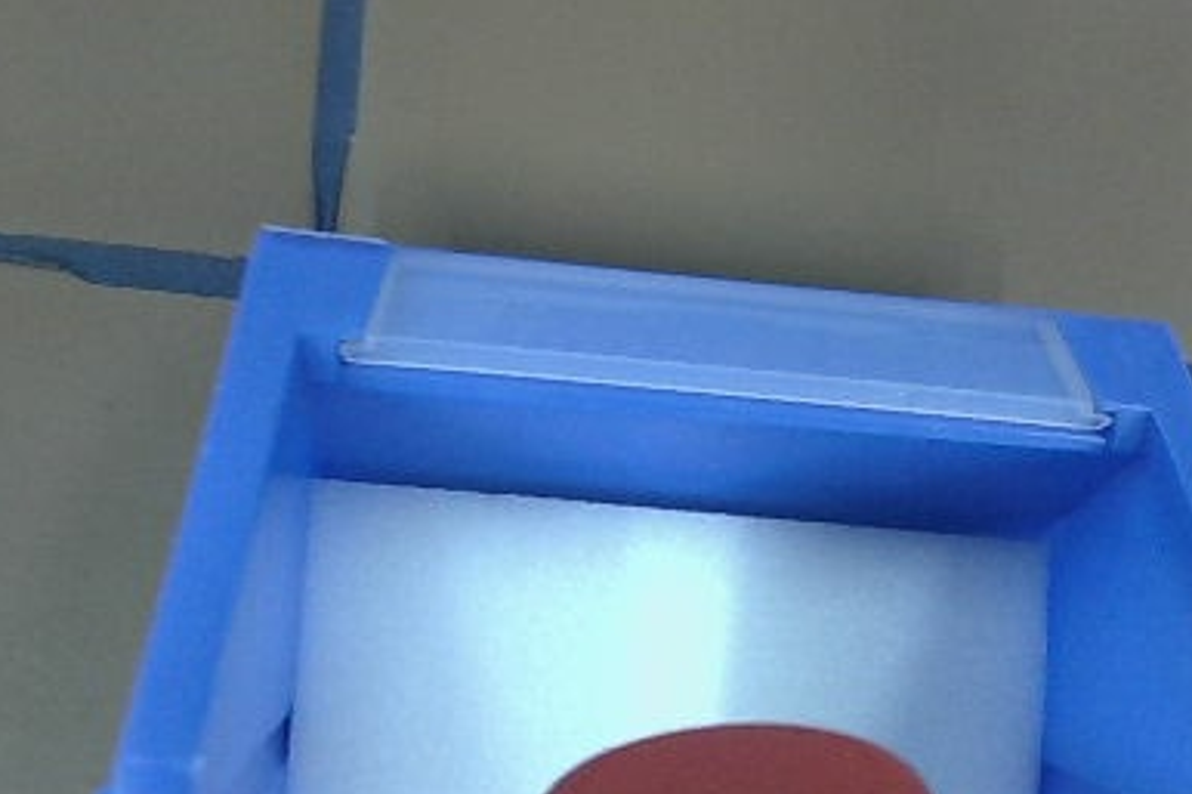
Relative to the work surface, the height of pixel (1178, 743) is nine centimetres.
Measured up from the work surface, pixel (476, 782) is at three centimetres.
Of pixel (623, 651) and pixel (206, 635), pixel (206, 635) is higher.
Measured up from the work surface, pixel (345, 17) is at zero centimetres.
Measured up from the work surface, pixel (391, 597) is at three centimetres.
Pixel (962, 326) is five centimetres above the work surface.
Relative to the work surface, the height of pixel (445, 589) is three centimetres.
